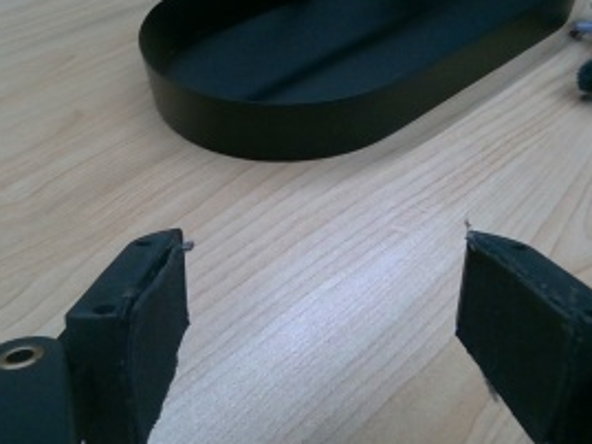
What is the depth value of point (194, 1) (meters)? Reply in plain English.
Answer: The depth of point (194, 1) is 0.282 meters.
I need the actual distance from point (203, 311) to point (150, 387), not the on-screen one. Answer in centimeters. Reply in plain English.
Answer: Point (150, 387) lies at a distance from point (203, 311) of about 8.9 centimeters.
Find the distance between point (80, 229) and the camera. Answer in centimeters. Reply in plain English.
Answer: Point (80, 229) is at a depth of 19.3 centimeters.
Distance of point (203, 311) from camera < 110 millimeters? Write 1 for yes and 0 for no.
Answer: 0
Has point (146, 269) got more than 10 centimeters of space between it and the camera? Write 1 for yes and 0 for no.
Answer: 0
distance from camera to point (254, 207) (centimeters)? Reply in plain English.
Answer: From the lens, point (254, 207) is about 20.0 centimeters away.
